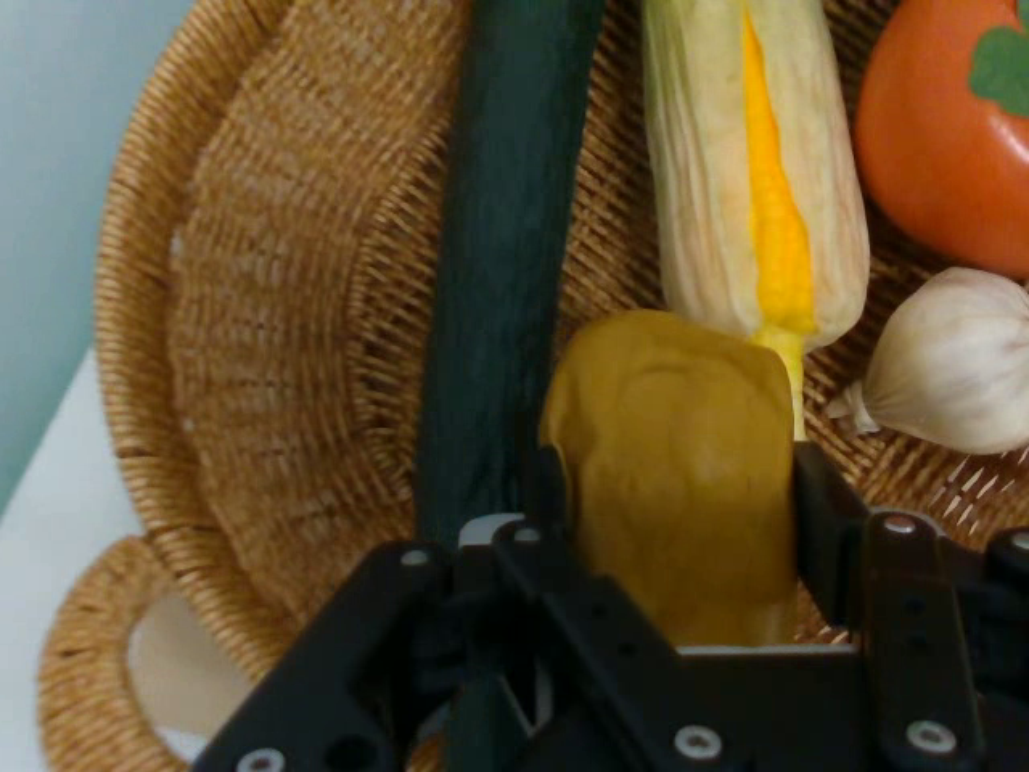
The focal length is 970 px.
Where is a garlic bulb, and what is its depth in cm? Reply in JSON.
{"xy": [955, 362], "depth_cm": 24.2}
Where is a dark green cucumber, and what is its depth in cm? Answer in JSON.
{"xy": [507, 243], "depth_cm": 26.3}
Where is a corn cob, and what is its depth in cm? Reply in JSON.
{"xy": [754, 161], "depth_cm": 25.4}
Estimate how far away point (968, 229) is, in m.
0.246
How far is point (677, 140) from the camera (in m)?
0.266
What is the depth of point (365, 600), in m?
0.130
